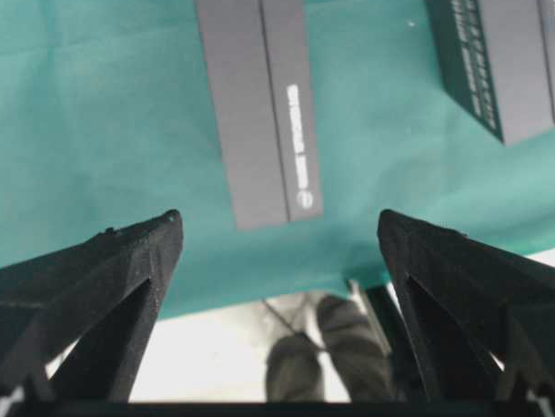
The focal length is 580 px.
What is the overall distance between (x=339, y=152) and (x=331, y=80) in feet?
0.182

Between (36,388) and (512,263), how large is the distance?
0.088 meters

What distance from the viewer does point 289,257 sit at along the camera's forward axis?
462 millimetres

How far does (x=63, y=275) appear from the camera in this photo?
4.29 inches

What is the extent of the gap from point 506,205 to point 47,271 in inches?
17.07

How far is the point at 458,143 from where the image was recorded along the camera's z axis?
43.6 centimetres

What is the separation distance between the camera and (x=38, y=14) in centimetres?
33.7

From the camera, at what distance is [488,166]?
45.5 centimetres

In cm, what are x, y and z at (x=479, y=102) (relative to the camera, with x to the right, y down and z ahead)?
(12.1, -6.3, 34.7)

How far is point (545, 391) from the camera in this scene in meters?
0.086

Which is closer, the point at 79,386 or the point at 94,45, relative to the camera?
the point at 79,386

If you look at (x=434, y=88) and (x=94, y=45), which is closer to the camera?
(x=94, y=45)

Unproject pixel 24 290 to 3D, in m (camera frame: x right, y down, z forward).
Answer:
(-0.044, 0.014, 0.101)

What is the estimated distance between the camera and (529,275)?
4.12 inches

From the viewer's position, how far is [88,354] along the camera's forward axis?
0.131 m

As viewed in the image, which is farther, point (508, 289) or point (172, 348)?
point (172, 348)

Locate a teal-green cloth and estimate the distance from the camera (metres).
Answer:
(99, 125), 0.380 metres

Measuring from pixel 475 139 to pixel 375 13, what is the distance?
131mm
